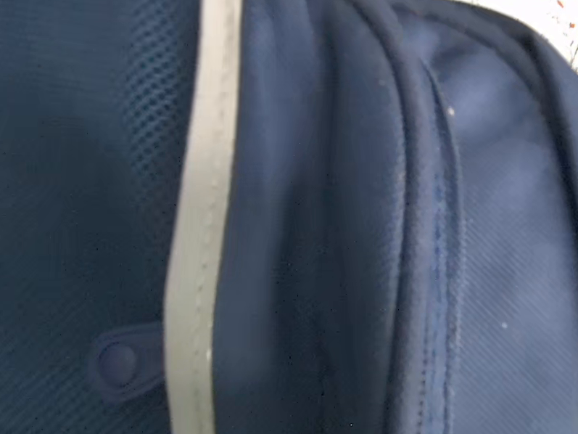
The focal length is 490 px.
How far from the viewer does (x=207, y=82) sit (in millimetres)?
97

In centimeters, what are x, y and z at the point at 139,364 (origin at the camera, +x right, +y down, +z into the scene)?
(-3.0, 3.0, 11.1)

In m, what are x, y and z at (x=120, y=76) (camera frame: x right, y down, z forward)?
(-0.031, -0.025, 0.104)

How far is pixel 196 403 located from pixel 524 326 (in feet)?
0.234

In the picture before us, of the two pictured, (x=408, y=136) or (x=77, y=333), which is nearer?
(x=408, y=136)

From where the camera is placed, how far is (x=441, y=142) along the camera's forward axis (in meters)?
0.085

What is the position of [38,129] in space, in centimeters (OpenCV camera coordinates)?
(-5.0, -1.6, 11.4)

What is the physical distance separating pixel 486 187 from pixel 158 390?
0.267 feet

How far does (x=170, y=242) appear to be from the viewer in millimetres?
105

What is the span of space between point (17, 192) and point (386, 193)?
0.269 ft

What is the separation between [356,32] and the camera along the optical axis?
0.086 meters

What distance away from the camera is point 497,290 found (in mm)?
95

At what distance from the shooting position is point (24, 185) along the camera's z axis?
0.387 ft

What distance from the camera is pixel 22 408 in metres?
0.118

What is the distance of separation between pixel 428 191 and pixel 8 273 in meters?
0.094

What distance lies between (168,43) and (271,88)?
0.071 feet

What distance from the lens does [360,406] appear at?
0.084 m

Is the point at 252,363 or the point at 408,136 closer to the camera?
the point at 408,136

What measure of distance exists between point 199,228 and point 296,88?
0.106 feet

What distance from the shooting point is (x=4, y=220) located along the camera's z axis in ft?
0.395

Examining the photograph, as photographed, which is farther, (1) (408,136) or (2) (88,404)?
(2) (88,404)
